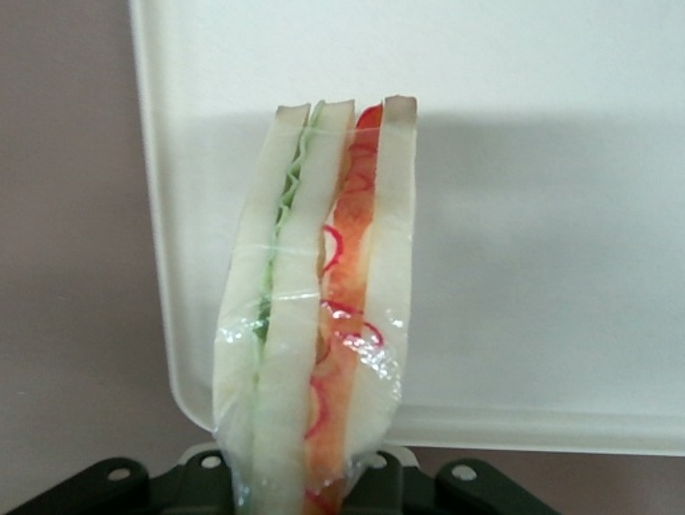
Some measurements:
What distance is there between the spot at column 486, row 164 and the sandwich at column 317, row 330 (cm)? Just the number.
15.3

Need the camera-distance difference: the spot at column 476, row 443 minus the sandwich at column 317, row 330. [cm] Just the number.
18.1

What's the z-distance of the spot at column 656, row 366 from the camera (cm)? Just the number.
27.2

please estimate depth for the spot at column 162, row 33
[cm] Just the number.
21.2

Compute the depth of the spot at column 395, row 189 in camera coordinates. [cm] Just the number.
12.3

Please verify whether the lens is less than 10 centimetres from the spot at column 553, row 273.
No.

Camera-to-spot at column 221, row 67 range (cm)? Just the number.
21.7

